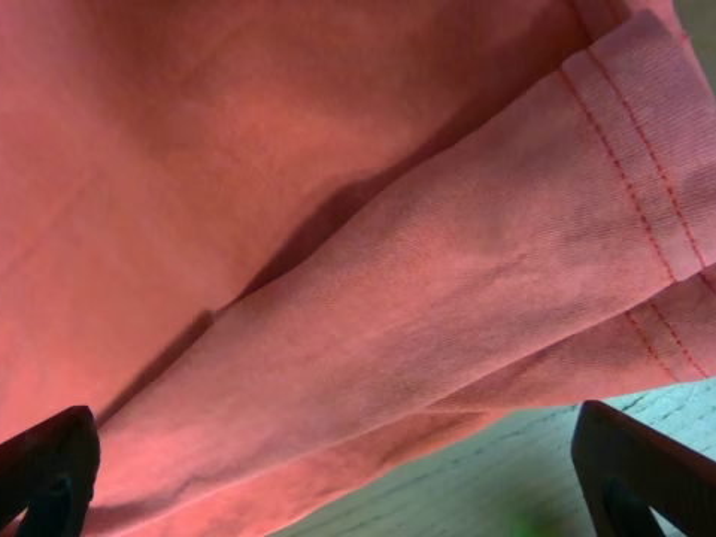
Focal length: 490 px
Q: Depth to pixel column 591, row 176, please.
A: Roughly 106 mm
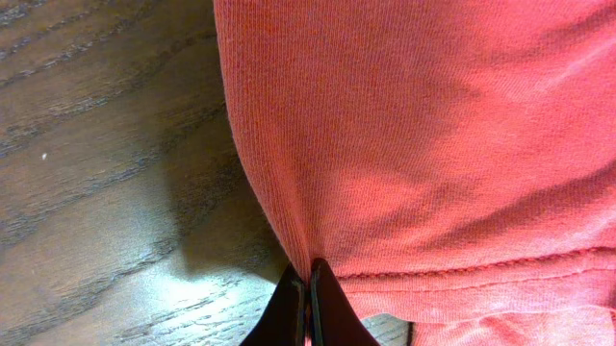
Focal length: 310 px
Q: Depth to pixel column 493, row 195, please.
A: Roughly 94 mm
